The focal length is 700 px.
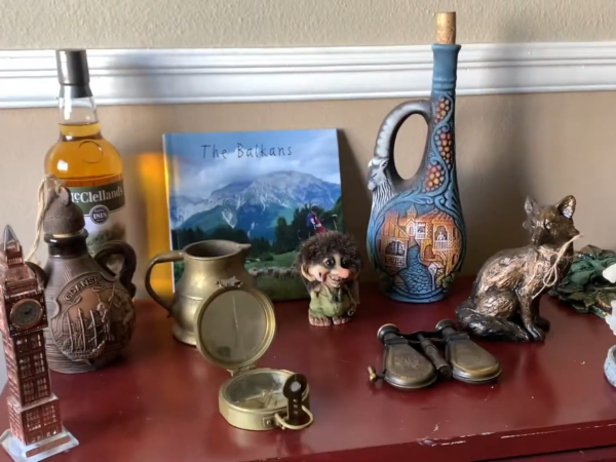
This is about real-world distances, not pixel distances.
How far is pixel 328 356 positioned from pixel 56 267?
312 mm

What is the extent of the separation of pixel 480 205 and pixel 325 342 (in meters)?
0.37

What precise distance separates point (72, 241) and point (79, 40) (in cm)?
31

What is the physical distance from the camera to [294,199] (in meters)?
0.98

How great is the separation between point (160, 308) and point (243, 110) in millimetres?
293

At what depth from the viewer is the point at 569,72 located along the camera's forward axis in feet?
3.34

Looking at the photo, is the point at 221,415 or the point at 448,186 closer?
the point at 221,415

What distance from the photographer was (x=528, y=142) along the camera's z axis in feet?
3.43

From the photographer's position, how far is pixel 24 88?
0.91 m

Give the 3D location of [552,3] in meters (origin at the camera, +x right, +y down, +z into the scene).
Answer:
(0.35, -0.32, 0.99)

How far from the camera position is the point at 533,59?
1.00 meters

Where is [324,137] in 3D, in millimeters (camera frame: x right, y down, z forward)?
(24, -131, 982)

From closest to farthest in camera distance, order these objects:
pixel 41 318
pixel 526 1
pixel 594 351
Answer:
pixel 41 318
pixel 594 351
pixel 526 1

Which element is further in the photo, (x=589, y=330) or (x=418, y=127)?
(x=418, y=127)

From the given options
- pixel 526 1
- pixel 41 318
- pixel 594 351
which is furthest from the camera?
pixel 526 1

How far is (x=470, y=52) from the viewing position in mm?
988

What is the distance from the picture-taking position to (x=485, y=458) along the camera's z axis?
66cm

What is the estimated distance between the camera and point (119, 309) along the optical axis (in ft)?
2.54

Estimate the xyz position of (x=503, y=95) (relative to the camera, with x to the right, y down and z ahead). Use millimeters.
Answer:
(287, -198, 1023)

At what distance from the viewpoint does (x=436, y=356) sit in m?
0.76

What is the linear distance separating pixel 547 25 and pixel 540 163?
20 centimetres

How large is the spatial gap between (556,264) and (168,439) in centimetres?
46

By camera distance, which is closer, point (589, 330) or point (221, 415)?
point (221, 415)
